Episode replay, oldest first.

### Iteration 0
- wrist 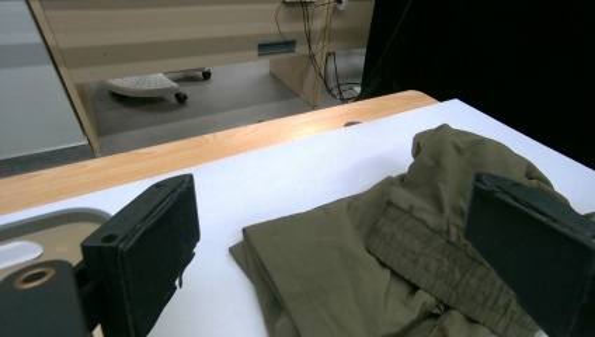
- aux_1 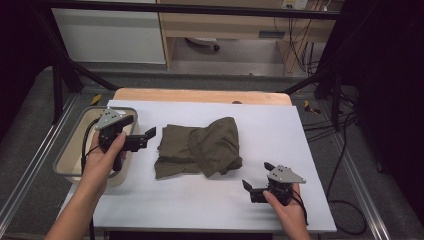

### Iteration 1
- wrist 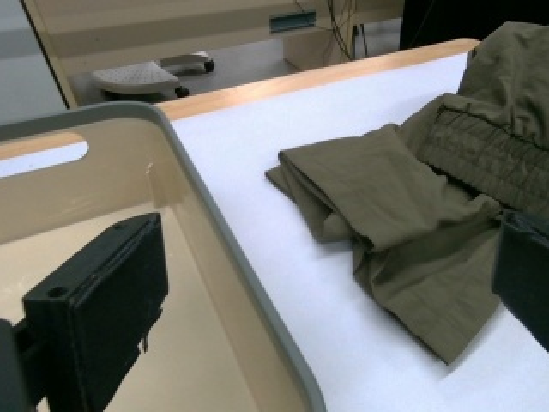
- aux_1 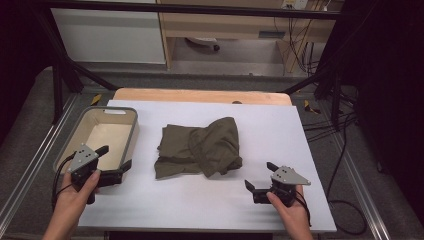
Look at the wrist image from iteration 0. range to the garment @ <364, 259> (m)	0.26
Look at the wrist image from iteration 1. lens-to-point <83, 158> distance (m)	0.28
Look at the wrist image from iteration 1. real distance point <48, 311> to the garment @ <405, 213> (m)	0.23
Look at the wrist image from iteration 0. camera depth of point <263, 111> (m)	1.76
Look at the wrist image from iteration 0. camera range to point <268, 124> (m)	0.54
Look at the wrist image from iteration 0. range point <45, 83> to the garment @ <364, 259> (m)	1.32
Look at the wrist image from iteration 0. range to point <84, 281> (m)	0.06
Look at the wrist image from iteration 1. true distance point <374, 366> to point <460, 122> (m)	0.20
